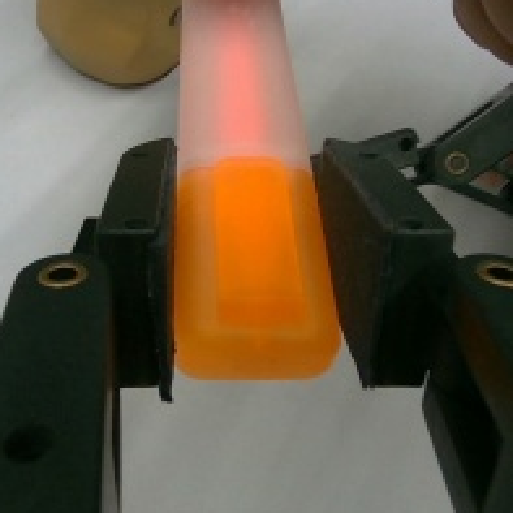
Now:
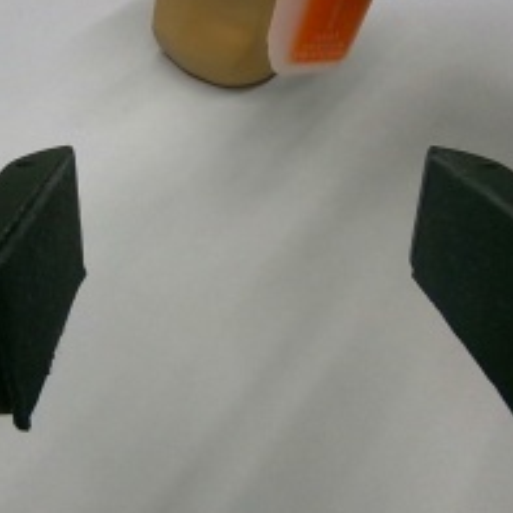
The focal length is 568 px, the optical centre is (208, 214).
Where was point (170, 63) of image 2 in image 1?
[60, 61]
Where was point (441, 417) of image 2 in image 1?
[336, 423]
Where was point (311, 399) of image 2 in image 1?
[212, 417]
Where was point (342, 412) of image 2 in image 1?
[242, 428]
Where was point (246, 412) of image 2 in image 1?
[147, 438]
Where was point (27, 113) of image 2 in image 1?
out of view
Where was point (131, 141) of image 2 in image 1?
[21, 152]
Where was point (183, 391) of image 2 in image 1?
hidden
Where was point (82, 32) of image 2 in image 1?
out of view
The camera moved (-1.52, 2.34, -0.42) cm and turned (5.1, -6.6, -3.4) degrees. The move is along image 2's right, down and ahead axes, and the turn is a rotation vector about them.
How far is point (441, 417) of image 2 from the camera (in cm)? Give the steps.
In image 1: (336, 423)
Lens distortion: small
Without the rotation = (336, 423) rotated by (-5.1, 6.6, 3.4) degrees = (398, 501)
Parallax in y = 501 − 417 = 84 px
Pixels from centre = 501 − 214 = 287 px
Depth = (focal length × move down − pixels from centre × move ahead) / parallax = (568 × 2.34 − 287 × (-0.42)) / 84 = (1329.12 − (-120.54)) / 84 = 1449.66 / 84 = 17.3 cm
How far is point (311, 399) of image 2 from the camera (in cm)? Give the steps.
In image 1: (212, 417)
Lens distortion: small
Without the rotation = (212, 417) rotated by (-5.1, 6.6, 3.4) degrees = (265, 479)
Parallax in y = 479 − 399 = 80 px
Pixels from centre = 479 − 214 = 265 px
Depth = (focal length × move down − pixels from centre × move ahead) / parallax = (568 × 2.34 − 265 × (-0.42)) / 80 = (1329.12 − (-111.3)) / 80 = 1440.42 / 80 = 18.0 cm
